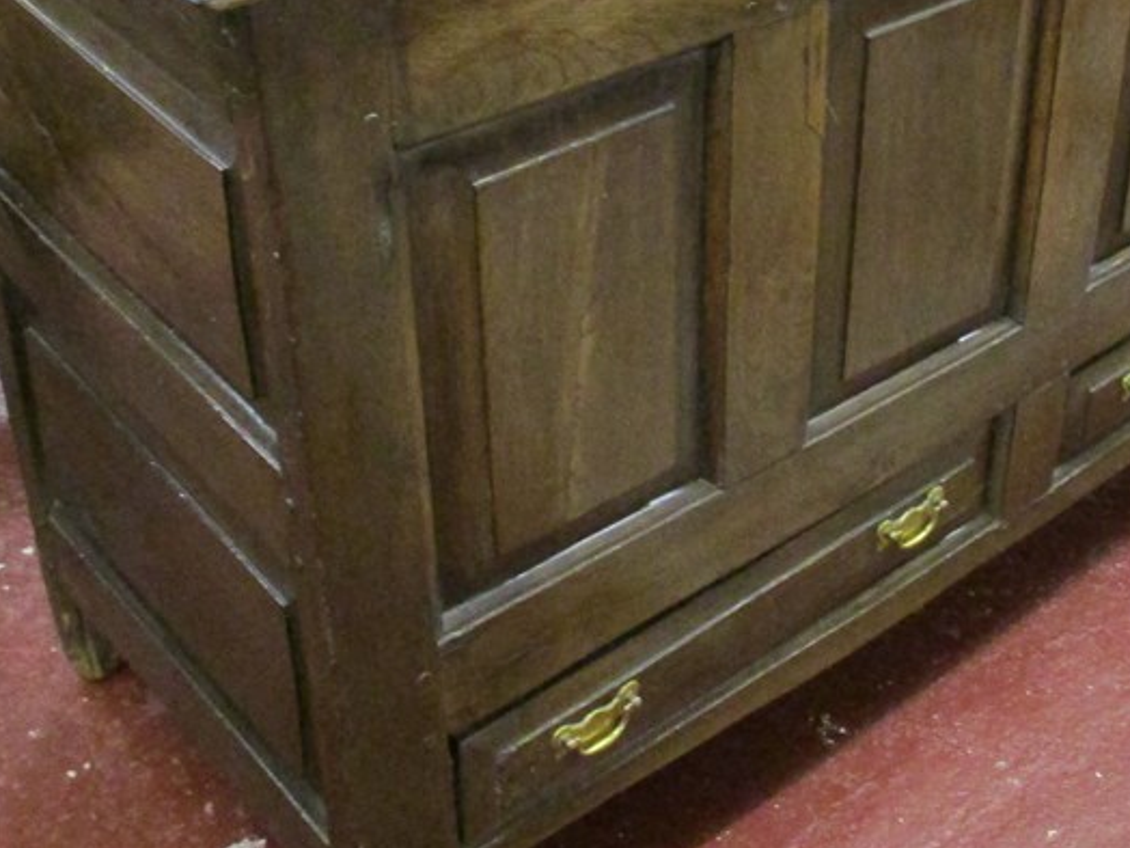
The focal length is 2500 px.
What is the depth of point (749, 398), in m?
1.746
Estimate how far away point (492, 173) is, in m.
1.521
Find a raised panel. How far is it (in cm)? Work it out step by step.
Location: (561, 320)
Opposite edges: (505, 572), (619, 80)
Size in the image = √((619 - 505)² + (572 - 80)²) = 505 px
Actual size ≈ 32.5 cm
Distance = focal length · actual size / size in the image = 2500 · 32.5 / 505 = 160.9 cm
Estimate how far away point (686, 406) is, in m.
1.728
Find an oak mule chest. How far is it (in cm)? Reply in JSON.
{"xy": [695, 89], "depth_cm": 160.1}
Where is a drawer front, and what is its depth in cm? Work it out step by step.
Location: (710, 650)
Opposite edges: (466, 812), (988, 464)
Size in the image = √((988 - 466)² + (812 - 464)²) = 627 px
Actual size ≈ 46.3 cm
Distance = focal length · actual size / size in the image = 2500 · 46.3 / 627 = 184.6 cm
